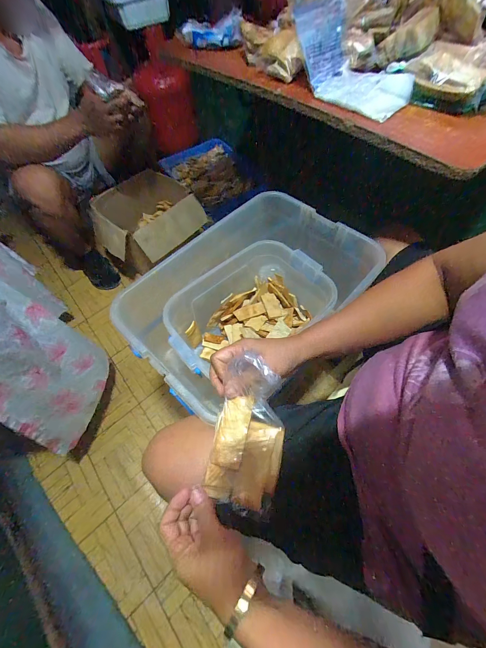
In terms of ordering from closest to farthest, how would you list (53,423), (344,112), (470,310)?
(470,310)
(344,112)
(53,423)

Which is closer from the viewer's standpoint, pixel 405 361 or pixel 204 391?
pixel 405 361

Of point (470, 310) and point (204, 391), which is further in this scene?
point (204, 391)

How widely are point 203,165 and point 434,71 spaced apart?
1283mm

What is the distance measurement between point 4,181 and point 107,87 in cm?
51.4

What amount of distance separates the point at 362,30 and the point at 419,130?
0.247 m

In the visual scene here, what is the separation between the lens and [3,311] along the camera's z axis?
54.8cm

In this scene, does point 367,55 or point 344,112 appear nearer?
point 344,112

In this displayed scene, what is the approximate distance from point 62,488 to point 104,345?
46.9 centimetres

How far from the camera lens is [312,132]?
490 millimetres

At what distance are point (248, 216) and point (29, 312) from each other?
0.567m

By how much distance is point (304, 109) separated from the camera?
47.4 centimetres

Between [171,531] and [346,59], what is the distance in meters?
0.766

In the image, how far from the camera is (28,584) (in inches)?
26.60

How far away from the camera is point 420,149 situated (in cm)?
39.8

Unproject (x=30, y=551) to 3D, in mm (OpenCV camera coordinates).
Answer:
(-572, 612, 719)

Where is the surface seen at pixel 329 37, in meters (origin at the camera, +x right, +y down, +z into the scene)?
(0.147, -0.487, 0.454)

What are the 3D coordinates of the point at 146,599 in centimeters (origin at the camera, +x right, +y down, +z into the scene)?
(-24.7, 70.8, 68.5)

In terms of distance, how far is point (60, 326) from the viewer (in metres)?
0.716

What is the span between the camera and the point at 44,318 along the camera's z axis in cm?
66.5

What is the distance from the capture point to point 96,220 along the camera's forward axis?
950 mm

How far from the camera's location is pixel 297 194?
0.616m

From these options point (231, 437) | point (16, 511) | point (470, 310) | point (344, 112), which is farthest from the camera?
point (16, 511)
